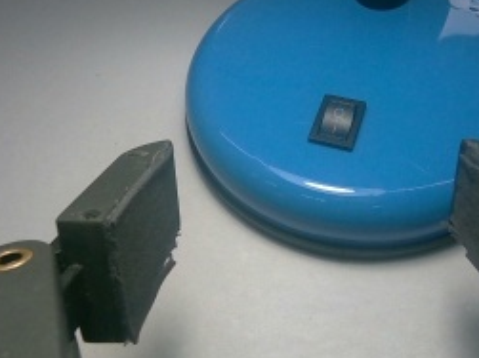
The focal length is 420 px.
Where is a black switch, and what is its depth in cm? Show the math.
Location: (336, 120)
Opposite edges: (317, 115), (357, 127)
Apparent size = √((357 − 317)² + (127 − 115)²) = 42 px
Actual size ≈ 1.4 cm
Distance from the camera = focal length × actual size ÷ apparent size = 420 × 1.4 ÷ 42 = 14.0 cm
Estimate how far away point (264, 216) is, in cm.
14.2
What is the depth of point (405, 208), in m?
0.129
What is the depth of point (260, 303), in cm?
13.5
